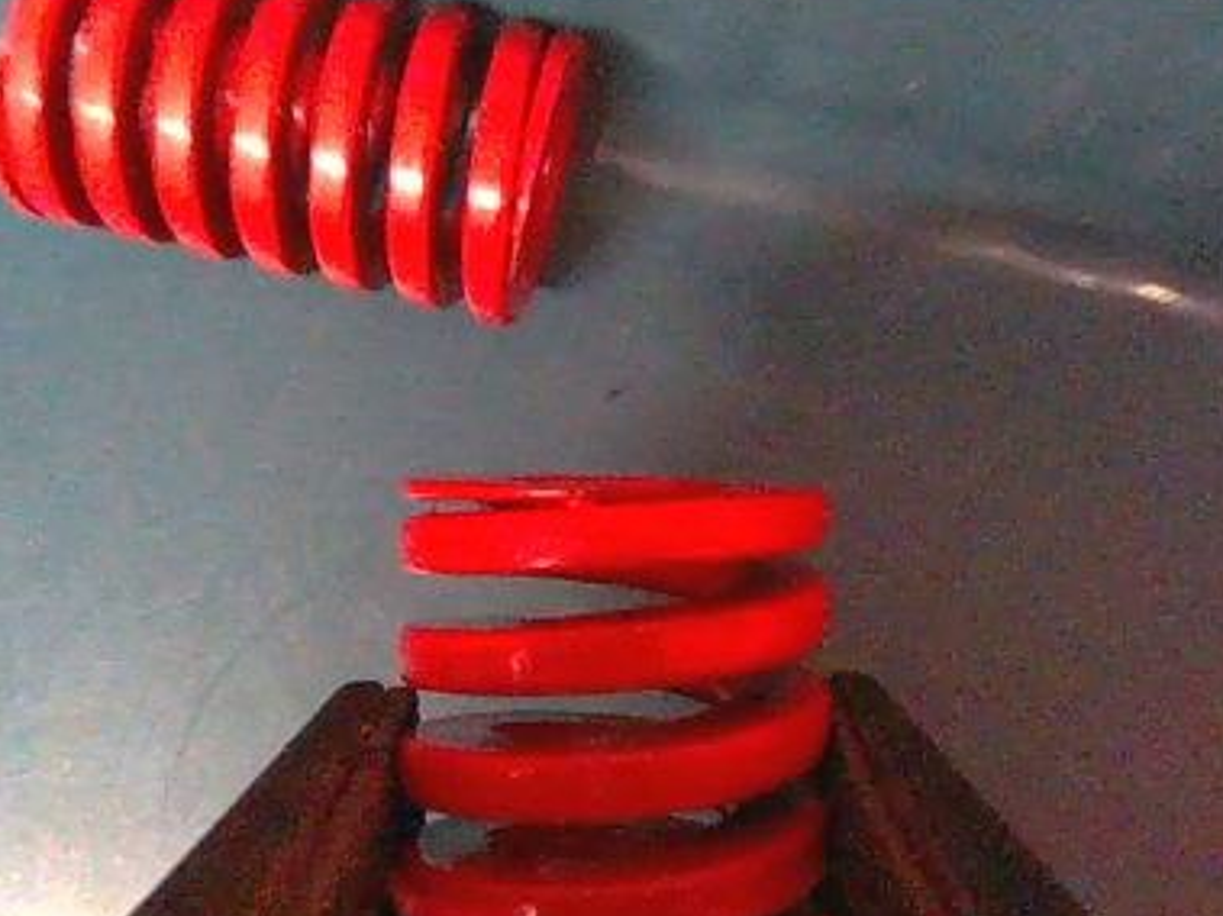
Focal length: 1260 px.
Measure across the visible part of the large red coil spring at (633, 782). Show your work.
Actual span: about 2.8 cm
Endpoints: (404, 782), (808, 782)
Span in pixels = 808 - 404 = 404 px
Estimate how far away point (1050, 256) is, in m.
0.135
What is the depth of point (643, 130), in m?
0.135
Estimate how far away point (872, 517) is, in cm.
13.2
